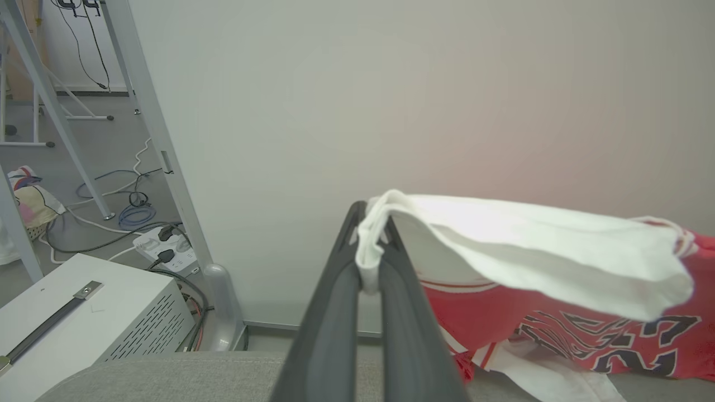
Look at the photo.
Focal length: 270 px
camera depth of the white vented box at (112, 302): 47.5 centimetres
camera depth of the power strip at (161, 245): 80.3 centimetres
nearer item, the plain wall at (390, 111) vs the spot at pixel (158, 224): the plain wall at (390, 111)
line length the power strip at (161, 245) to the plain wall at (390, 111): 85.0 centimetres
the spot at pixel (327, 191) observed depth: 34.6 centimetres
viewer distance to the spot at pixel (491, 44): 24.0 centimetres
